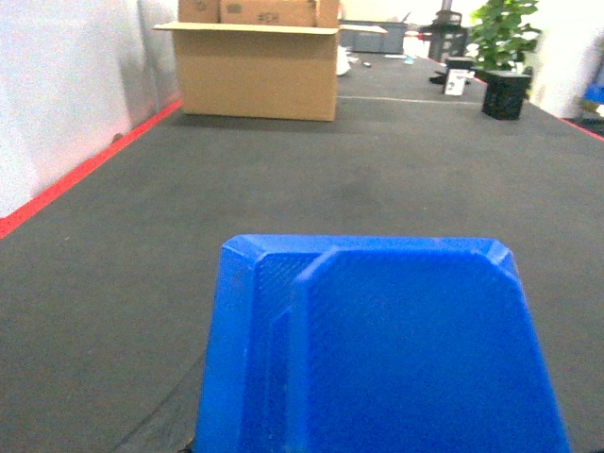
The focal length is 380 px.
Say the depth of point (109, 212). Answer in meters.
0.637 m from the camera.

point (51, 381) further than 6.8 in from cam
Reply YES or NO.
YES

